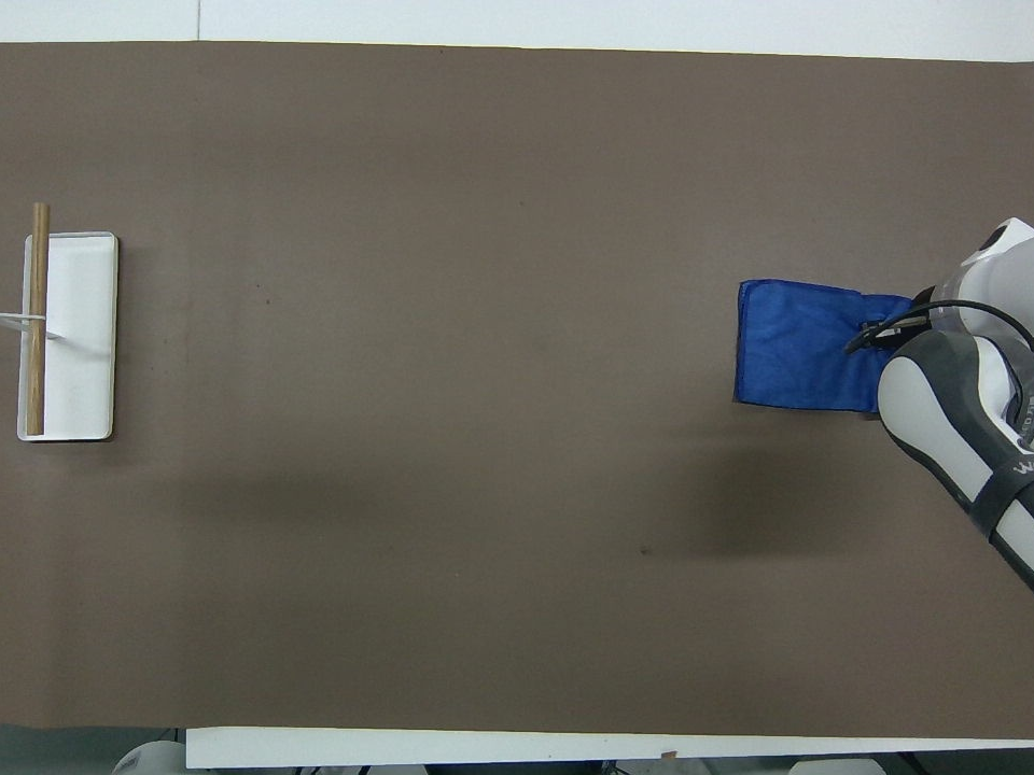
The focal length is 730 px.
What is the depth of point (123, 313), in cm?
85.0
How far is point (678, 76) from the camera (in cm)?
88.4
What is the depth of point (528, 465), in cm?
84.4
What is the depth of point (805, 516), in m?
0.843
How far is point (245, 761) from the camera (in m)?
0.817
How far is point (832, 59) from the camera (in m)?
0.883
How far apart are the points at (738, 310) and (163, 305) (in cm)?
67.0
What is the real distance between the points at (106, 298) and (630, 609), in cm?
70.5
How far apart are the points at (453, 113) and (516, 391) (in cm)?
34.4
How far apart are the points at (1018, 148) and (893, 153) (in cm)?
15.1
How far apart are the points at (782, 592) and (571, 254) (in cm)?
45.9
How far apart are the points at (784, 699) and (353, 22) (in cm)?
93.7
